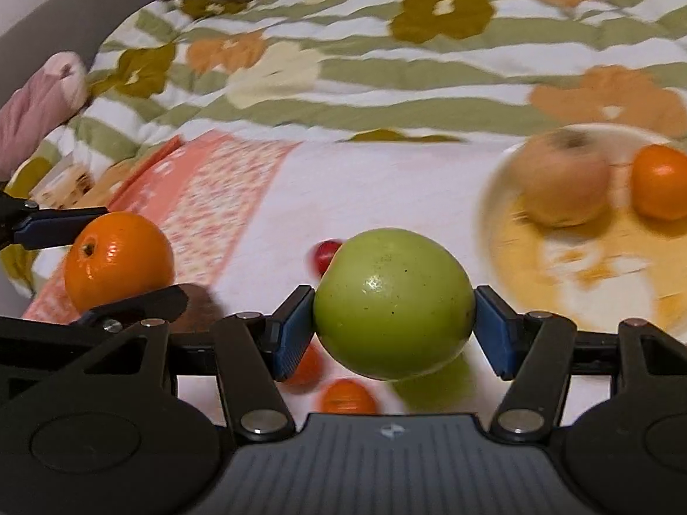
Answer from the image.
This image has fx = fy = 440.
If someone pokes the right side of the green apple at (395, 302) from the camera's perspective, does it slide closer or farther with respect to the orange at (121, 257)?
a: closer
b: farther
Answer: a: closer
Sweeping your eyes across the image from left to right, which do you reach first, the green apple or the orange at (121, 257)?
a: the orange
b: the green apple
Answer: a: the orange
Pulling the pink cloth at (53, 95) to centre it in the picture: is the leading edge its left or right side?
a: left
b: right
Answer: b: right
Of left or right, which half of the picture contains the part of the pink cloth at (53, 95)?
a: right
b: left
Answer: b: left
